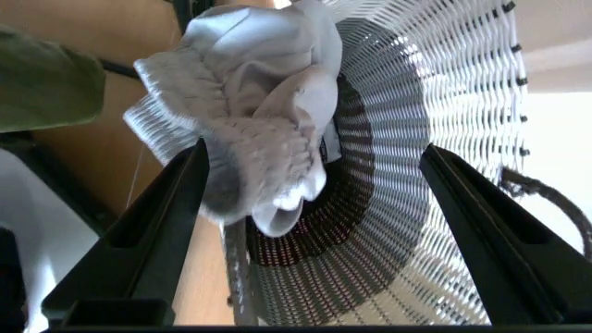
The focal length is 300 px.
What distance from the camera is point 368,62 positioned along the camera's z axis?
0.509 meters

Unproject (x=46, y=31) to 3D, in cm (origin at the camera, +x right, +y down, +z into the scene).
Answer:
(-43.8, -24.0, 52.6)

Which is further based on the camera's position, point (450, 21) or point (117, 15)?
point (117, 15)

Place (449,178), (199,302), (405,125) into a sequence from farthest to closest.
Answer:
1. (199,302)
2. (405,125)
3. (449,178)

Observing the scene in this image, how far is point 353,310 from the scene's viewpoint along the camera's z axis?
1.585 ft

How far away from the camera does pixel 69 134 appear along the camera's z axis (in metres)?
0.571

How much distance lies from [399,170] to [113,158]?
556 mm

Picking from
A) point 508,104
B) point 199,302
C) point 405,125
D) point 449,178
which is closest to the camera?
point 449,178

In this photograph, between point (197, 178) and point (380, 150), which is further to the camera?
point (380, 150)

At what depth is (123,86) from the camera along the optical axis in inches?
22.93

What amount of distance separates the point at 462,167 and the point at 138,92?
0.620 meters

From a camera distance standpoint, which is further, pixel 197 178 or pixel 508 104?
pixel 508 104

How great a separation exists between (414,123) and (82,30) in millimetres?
607

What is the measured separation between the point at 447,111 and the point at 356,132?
20.5 centimetres

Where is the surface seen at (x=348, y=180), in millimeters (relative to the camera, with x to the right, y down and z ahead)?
(116, 29, 636)

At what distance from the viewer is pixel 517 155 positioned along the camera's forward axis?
1.107 feet

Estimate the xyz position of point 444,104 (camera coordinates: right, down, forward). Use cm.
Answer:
(21.0, -8.7, 41.6)

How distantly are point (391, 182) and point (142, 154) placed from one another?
19.74 inches

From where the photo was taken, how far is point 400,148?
51.3 cm

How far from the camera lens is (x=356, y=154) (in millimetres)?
609

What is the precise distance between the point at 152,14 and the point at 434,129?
1.800 feet

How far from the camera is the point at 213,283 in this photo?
2.373ft

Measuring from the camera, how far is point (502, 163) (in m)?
0.352
